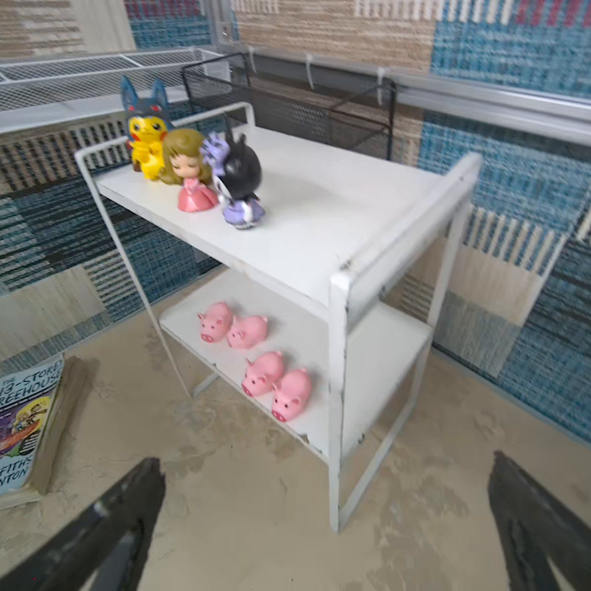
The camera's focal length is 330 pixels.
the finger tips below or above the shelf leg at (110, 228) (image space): below
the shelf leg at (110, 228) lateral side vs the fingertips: left
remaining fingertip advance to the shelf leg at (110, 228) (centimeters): 27
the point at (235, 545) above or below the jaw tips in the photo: below
